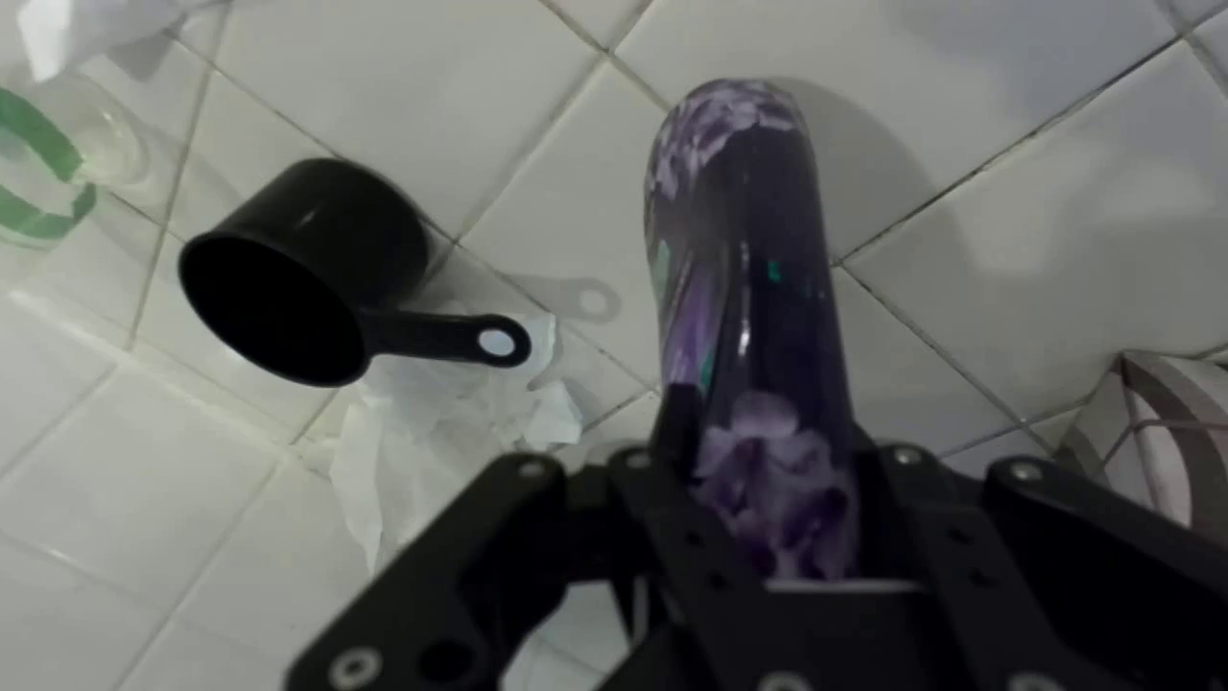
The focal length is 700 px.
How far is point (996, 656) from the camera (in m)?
0.073
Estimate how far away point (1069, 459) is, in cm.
27.9
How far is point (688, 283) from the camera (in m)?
0.161
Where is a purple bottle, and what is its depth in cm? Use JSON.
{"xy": [731, 185], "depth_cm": 16.3}
